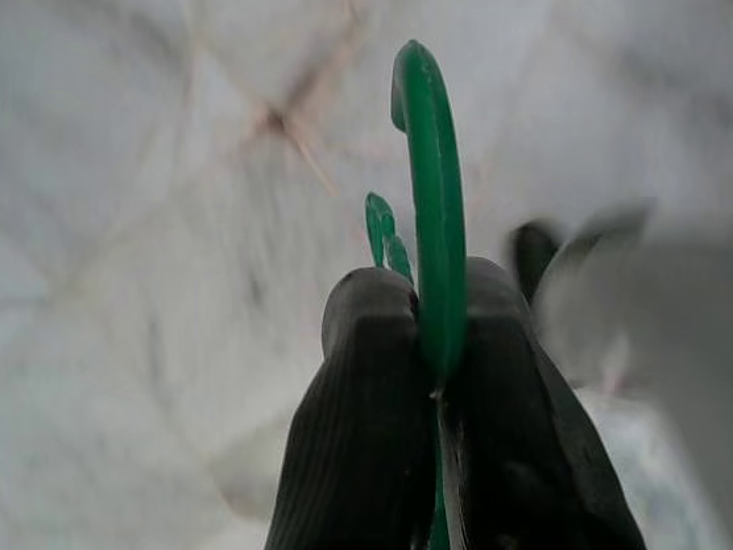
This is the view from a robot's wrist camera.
How far does the camera sit from the spot at <219, 118> in cm? Format: JSON
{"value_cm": 66.8}
What's the straight distance from the spot at <168, 300> over to the spot at <210, 296> in cm? Format: JSON
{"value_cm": 6.2}
Of the two, the spot at <240, 211> and the spot at <533, 46>, which is closest to the camera? Format: JSON
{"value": "spot at <533, 46>"}
In three-dimensional space, how far apart are the spot at <169, 3> and the spot at <219, 118> in cm? Format: JSON
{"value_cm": 15.6}
The spot at <240, 211> is how far from the spot at <479, 164> in cm? Format: JSON
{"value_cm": 30.3}
From the camera, how far is the spot at <210, 296> in cm? Format: JSON
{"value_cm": 71.0}
Which has the larger distance to the camera, the spot at <168, 300> or the spot at <479, 164>? Format: JSON
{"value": "spot at <168, 300>"}
What depth does the camera see the spot at <169, 3> at in cm? Format: JSON
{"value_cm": 66.2}
